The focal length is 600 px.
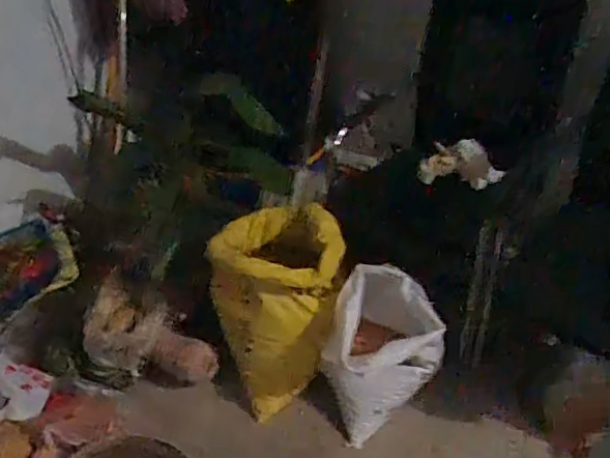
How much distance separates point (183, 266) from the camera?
63.44 inches

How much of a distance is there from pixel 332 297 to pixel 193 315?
41.5 cm

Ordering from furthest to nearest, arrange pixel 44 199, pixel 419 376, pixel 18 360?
pixel 44 199
pixel 18 360
pixel 419 376

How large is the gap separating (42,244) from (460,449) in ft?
4.228

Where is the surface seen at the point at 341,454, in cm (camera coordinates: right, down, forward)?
(8.6, 53.4, 142.9)

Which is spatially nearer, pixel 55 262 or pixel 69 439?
pixel 69 439

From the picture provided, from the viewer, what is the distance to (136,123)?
160.7 cm

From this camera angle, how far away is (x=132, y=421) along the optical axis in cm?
162.6

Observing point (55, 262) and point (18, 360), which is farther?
point (55, 262)

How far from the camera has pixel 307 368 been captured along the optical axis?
1560 mm

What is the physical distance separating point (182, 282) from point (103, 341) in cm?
27.3

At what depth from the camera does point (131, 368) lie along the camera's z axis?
64.80 inches

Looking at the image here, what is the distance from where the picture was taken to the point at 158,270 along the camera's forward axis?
1.655 metres

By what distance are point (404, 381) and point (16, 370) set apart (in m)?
0.998

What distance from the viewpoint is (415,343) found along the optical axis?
4.572 feet

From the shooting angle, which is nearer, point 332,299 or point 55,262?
point 332,299

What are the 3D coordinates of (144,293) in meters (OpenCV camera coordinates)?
(-0.440, 0.177, 1.658)

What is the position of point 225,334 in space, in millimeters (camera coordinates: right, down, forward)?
(-210, 277, 1593)

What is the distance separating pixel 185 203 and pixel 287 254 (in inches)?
12.56

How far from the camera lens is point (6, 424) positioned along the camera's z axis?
154.9 cm

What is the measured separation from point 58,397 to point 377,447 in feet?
2.766

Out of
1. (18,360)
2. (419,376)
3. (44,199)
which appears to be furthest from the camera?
(44,199)

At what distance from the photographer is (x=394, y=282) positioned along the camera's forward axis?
4.929 feet
